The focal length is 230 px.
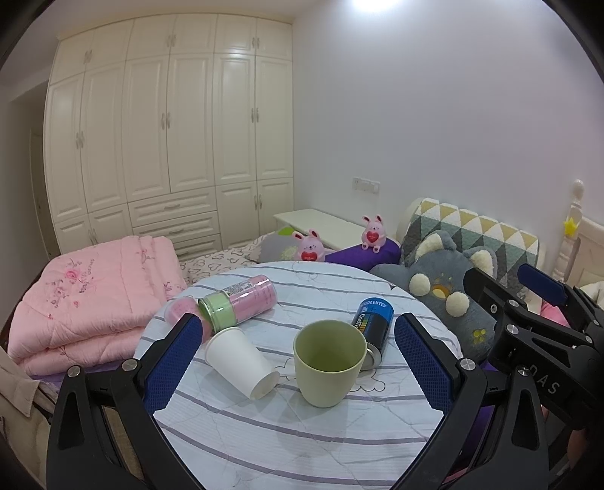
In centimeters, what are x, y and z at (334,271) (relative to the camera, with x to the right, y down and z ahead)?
(9.1, 5.8, 55.9)

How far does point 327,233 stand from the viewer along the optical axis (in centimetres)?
150.8

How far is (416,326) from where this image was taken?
9.0 centimetres

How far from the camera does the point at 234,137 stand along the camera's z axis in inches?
71.00

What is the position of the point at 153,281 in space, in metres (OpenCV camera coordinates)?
(-0.628, 0.147, 0.871)

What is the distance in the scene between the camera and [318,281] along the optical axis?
0.521 meters

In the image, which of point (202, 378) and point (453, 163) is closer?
point (202, 378)

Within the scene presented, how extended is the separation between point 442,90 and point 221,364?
1396 mm

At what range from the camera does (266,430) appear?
0.209 metres

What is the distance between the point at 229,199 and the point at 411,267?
1.620 metres

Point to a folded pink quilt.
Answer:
(87, 298)

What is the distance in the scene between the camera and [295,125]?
199.7cm

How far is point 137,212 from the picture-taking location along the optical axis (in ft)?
5.125

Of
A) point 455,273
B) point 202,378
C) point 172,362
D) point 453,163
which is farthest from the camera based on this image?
point 453,163

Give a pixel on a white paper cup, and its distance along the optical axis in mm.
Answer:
(242,362), 255 mm

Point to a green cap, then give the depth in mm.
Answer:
[219,310], 351 mm

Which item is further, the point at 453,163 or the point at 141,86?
the point at 141,86

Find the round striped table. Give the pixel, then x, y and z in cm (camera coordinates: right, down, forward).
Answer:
(302, 434), at (0.6, 21.5, 20.6)

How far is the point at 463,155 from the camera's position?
0.851m

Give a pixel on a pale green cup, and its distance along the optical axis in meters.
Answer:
(329,364), 0.278 meters

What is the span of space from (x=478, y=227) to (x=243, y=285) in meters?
0.960

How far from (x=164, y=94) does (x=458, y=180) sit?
82.86 inches
